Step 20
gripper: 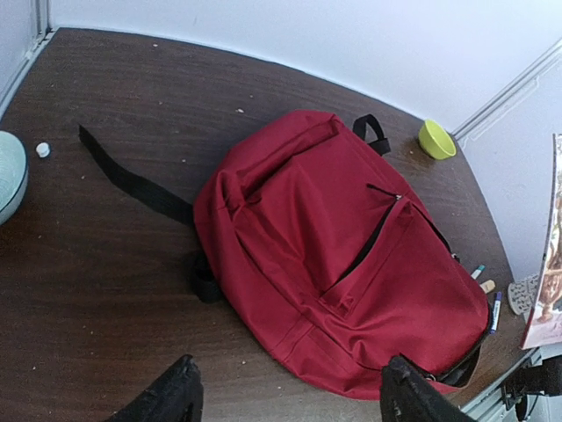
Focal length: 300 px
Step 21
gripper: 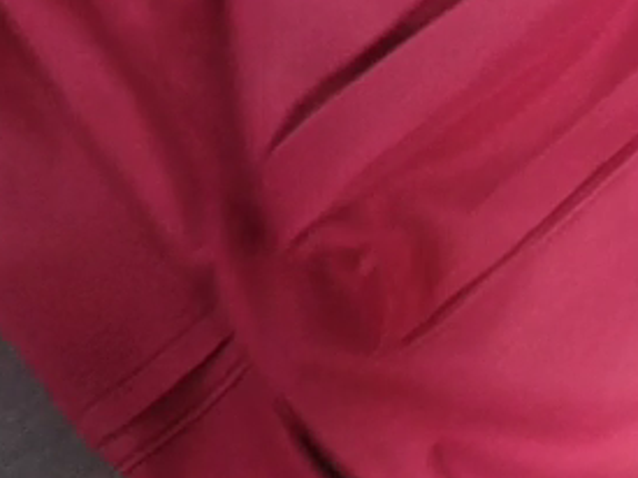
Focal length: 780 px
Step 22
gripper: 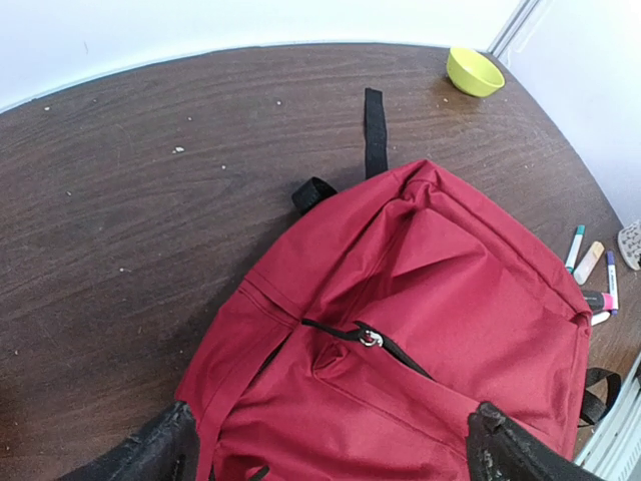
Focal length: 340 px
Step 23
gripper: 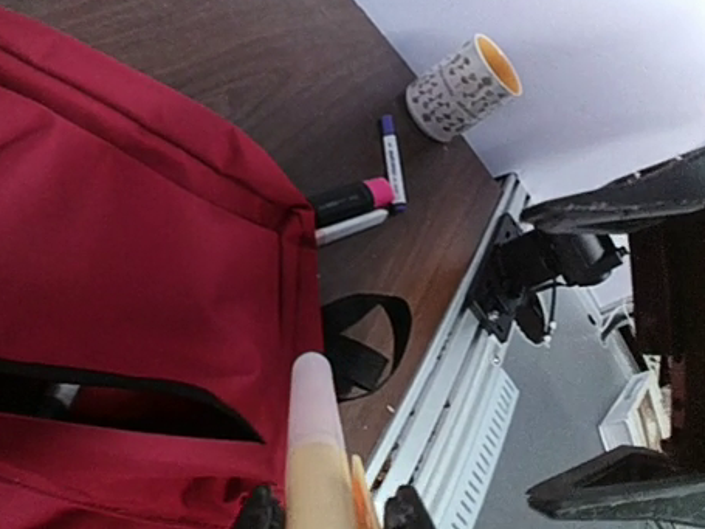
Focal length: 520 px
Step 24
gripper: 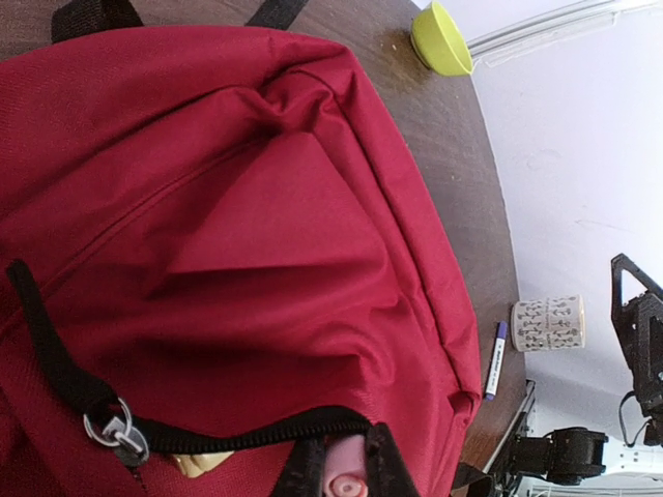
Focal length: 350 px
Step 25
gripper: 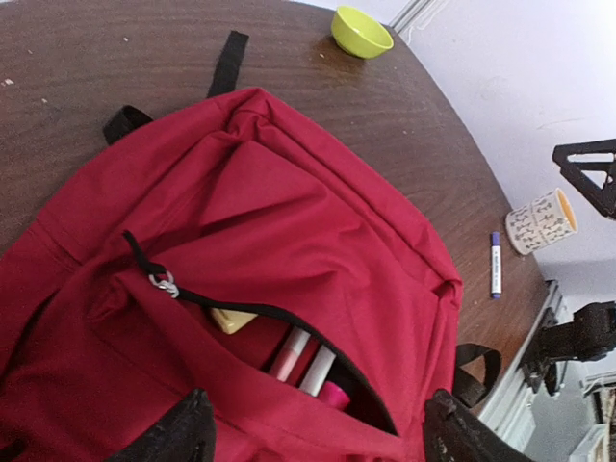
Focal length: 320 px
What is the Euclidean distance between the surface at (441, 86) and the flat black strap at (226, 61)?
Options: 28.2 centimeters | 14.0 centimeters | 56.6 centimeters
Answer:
56.6 centimeters
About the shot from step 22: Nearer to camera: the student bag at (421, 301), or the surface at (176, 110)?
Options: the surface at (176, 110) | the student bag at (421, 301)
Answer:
the student bag at (421, 301)
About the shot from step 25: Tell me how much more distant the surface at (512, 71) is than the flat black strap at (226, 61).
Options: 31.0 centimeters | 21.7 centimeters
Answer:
21.7 centimeters
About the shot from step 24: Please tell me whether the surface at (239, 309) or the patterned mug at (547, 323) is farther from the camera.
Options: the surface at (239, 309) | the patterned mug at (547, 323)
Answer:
the patterned mug at (547, 323)
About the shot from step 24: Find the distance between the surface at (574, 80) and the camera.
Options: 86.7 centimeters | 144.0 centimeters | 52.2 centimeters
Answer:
52.2 centimeters
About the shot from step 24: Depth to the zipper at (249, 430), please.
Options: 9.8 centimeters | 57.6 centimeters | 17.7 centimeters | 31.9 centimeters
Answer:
9.8 centimeters
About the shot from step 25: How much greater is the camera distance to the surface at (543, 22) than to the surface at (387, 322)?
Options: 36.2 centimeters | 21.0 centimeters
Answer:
21.0 centimeters
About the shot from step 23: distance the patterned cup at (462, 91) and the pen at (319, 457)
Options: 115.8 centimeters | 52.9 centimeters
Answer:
52.9 centimeters
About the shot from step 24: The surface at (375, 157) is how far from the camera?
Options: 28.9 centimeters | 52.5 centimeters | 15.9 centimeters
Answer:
15.9 centimeters
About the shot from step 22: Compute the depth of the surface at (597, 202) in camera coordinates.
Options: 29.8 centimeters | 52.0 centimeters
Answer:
52.0 centimeters
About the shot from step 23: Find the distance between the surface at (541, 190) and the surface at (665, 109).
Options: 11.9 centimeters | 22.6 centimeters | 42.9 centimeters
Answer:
22.6 centimeters
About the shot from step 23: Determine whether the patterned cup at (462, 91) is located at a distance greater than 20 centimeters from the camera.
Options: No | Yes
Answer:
Yes
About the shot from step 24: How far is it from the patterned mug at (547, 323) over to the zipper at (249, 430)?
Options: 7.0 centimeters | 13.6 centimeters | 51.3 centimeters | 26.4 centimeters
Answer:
51.3 centimeters
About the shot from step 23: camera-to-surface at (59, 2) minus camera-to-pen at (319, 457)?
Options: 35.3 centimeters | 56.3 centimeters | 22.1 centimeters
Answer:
22.1 centimeters
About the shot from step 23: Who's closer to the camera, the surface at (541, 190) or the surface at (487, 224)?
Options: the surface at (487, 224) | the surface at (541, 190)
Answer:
the surface at (487, 224)
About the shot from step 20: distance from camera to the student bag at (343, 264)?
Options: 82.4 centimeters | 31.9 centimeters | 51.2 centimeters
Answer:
31.9 centimeters
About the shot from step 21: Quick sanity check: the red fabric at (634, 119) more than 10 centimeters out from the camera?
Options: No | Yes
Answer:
Yes
